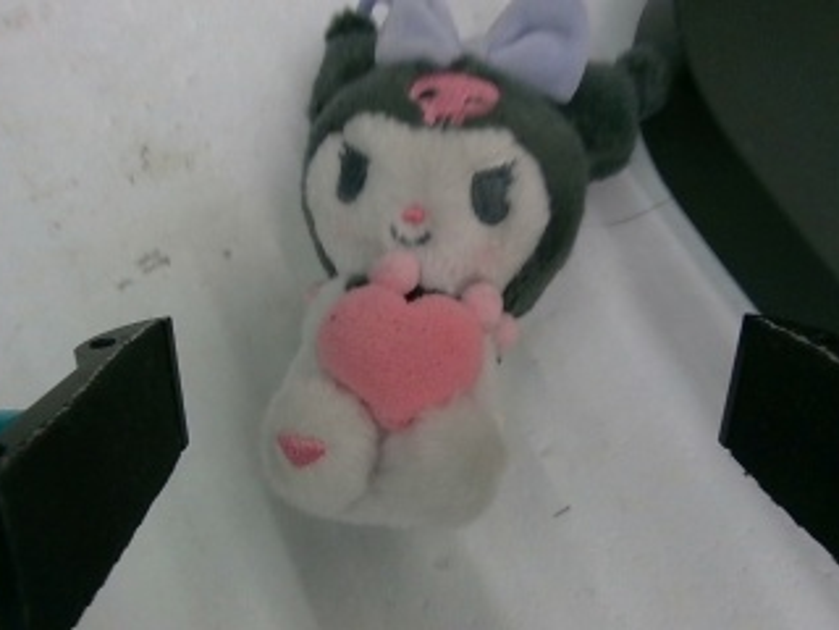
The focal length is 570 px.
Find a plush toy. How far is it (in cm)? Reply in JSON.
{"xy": [465, 135], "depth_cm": 11.2}
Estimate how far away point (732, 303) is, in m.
0.158
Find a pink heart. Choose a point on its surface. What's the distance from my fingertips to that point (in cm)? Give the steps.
Where the fingertips would meet: pixel (435, 347), depth ≈ 11.2 cm
Pink heart: pixel (399, 347), depth ≈ 9.8 cm
Ahead = object depth - fingertip depth = 9.8 - 11.2 = -1.4 cm
Right of the fingertips ≈ -0.7 cm
Down from the fingertips ≈ -0.1 cm
Distance = √(ahead² + right² + down²) = √((-1.4)² + (-0.7)² + (-0.1)²) = 1.6 cm
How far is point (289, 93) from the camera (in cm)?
17.3
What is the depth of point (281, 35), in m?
0.178
